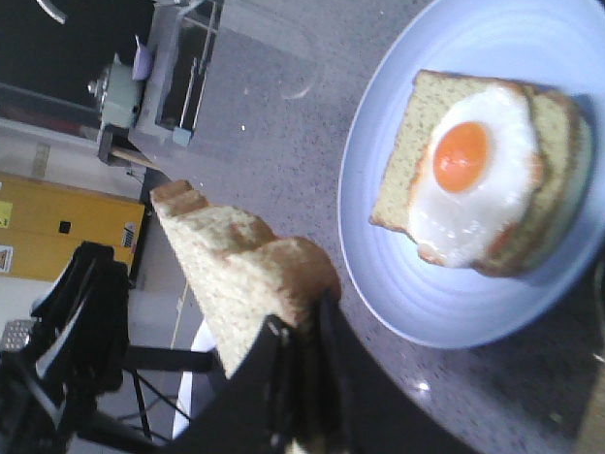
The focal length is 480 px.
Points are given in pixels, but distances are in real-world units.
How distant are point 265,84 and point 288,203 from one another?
0.719 ft

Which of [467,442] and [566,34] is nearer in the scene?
[566,34]

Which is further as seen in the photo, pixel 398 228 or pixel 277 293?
pixel 398 228

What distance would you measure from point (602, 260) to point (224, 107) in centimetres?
68.6

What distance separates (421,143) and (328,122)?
182 millimetres

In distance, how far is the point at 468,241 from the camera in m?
0.252

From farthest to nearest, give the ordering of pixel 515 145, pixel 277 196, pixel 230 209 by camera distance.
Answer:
pixel 277 196 → pixel 515 145 → pixel 230 209

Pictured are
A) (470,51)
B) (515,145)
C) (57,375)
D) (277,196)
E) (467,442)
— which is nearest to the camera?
(515,145)

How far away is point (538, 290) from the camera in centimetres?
23.9

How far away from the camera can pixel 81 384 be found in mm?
366

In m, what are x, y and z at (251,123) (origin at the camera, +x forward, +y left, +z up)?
(0.676, 0.073, 0.147)

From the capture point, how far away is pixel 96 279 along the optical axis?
375 millimetres

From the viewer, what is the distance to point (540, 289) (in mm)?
237

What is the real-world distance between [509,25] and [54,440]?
1.422 ft

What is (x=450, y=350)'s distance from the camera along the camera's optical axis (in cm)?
29.0

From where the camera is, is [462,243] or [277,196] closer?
[462,243]

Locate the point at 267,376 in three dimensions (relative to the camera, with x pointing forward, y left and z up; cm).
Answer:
(8.3, 0.6, -2.6)

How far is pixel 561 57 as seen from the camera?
250mm

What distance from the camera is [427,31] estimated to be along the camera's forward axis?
0.327 meters

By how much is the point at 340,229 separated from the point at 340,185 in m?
0.037

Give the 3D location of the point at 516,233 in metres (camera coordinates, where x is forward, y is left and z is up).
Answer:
(0.238, -0.105, -0.003)

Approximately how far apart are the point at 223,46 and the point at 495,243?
2.555ft

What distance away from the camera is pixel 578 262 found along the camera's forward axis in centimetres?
22.1
